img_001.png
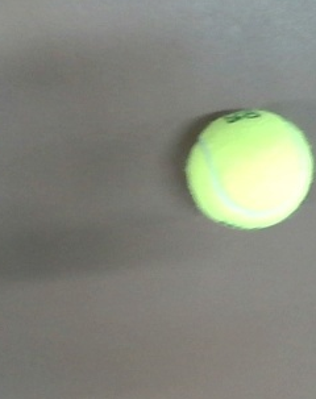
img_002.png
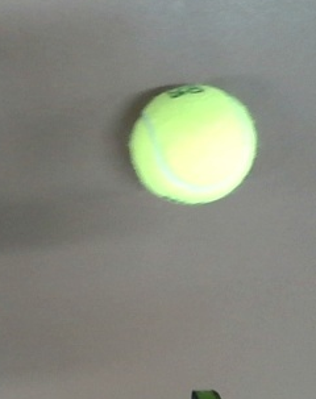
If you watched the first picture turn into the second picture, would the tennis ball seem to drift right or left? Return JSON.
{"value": "left"}
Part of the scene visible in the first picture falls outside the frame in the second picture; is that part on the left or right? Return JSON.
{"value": "left"}
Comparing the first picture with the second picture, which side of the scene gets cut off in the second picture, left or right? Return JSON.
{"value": "left"}
